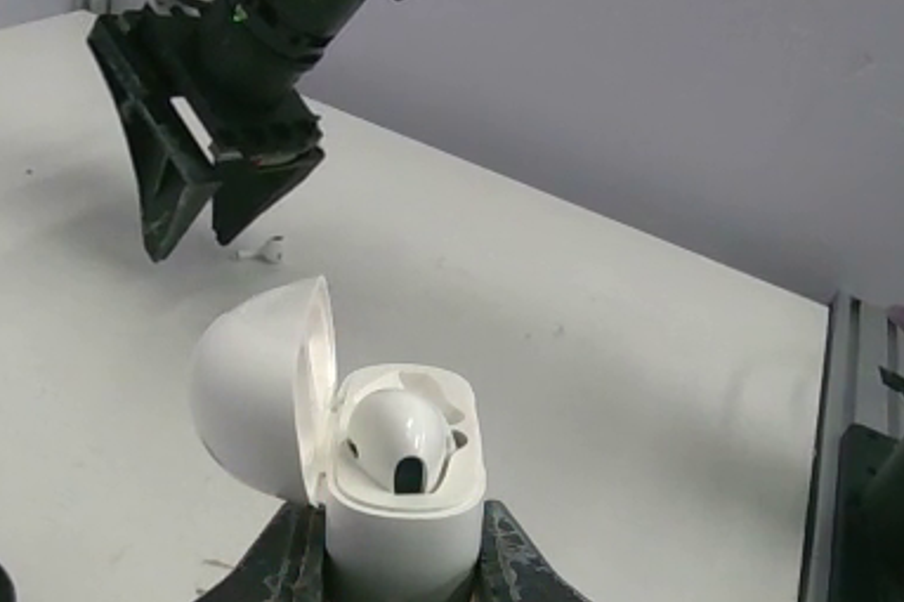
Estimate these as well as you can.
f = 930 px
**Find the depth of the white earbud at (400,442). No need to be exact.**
11 cm

